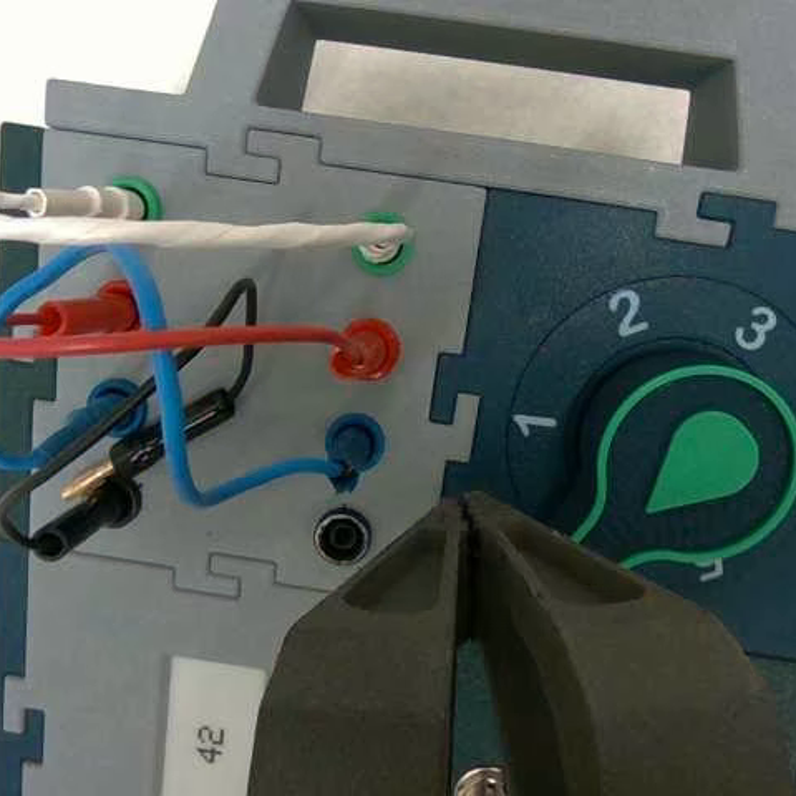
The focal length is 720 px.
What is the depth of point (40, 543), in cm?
14.5
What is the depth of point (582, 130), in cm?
23.6
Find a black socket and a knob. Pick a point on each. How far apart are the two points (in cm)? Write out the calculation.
Black socket: at (340, 536), depth ~ 17.2 cm
Knob: at (692, 465), depth ~ 14.4 cm
Difference across the image ~ 7.6 cm
Depth difference = 17.2 - 14.4 = 2.8 cm
Distance = sqrt(difference across the image**2 + depth difference**2) = sqrt(7.6**2 + 2.8**2) = 8.1 cm
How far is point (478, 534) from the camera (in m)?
0.120
